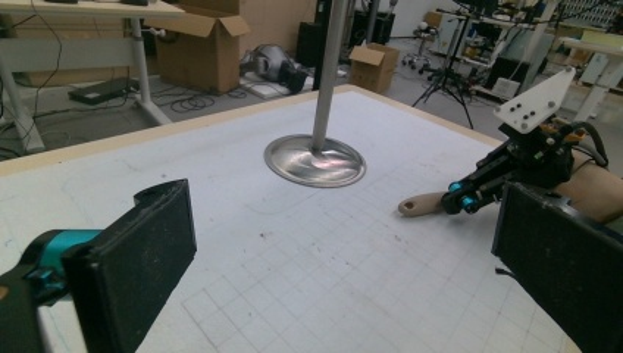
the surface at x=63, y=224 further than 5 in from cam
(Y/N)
Y

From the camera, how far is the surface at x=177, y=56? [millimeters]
Roughly 2269 mm.

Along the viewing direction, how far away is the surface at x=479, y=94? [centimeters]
Around 339.5 cm.

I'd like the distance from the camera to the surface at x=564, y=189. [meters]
It's about 0.352 m away.

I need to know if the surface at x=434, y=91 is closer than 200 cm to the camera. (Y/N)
N

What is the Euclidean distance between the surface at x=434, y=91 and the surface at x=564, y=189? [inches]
Around 122.2 in.

